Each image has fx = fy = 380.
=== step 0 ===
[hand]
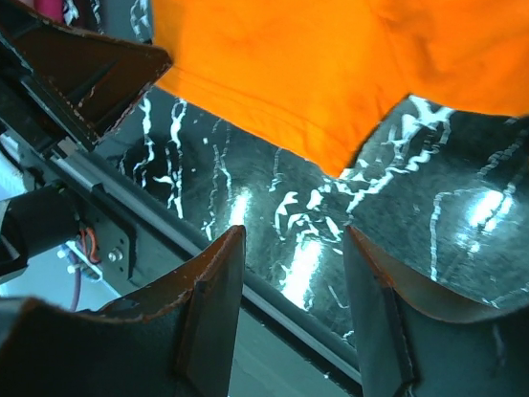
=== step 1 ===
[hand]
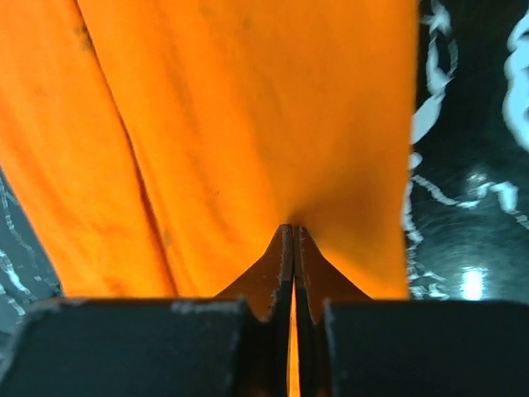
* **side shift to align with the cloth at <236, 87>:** Left: 19 mm.
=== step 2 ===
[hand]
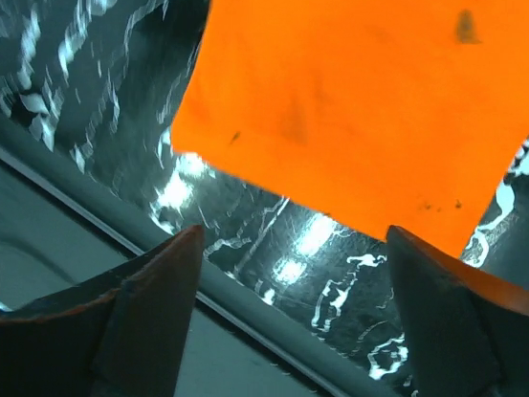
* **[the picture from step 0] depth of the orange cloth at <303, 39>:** 194 mm.
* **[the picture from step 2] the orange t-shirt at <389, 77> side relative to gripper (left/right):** Right.
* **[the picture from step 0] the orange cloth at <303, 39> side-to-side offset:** Right: 5 mm.
